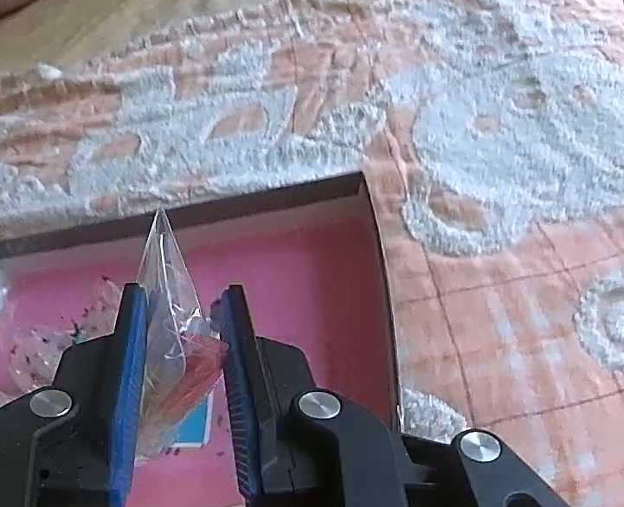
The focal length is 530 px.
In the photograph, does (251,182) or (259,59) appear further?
(259,59)

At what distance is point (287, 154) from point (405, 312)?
18.3cm

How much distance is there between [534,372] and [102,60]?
621 millimetres

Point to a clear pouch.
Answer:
(175, 338)

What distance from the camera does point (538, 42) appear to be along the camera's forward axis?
1.417ft

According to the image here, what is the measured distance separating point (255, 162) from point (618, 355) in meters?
0.304

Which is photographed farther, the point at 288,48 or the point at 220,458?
the point at 288,48

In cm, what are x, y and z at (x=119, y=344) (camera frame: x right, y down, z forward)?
(-3.3, 1.7, 8.8)

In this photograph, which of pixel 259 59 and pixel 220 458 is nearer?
pixel 220 458

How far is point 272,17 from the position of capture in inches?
23.30

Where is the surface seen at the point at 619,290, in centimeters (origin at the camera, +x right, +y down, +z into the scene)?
(17.4, 2.7, 26.2)

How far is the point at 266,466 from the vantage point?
0.072m

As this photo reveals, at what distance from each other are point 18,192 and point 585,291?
494mm

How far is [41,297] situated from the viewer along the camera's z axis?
1.188 feet

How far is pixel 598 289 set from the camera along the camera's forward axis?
267mm

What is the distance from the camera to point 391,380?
24.3cm

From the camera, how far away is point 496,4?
493mm

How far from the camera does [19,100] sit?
0.606 meters
